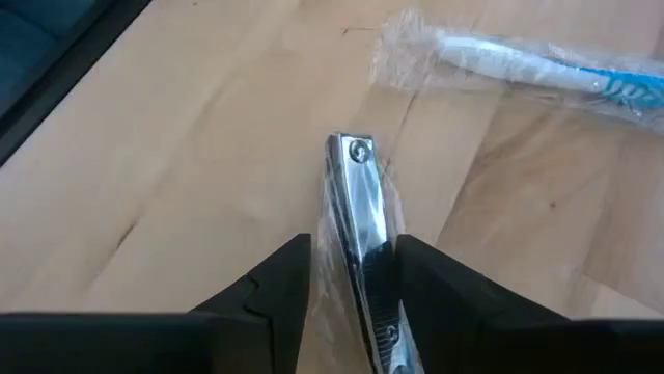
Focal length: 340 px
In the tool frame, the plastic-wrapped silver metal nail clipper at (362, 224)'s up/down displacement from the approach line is 1.2 cm up.
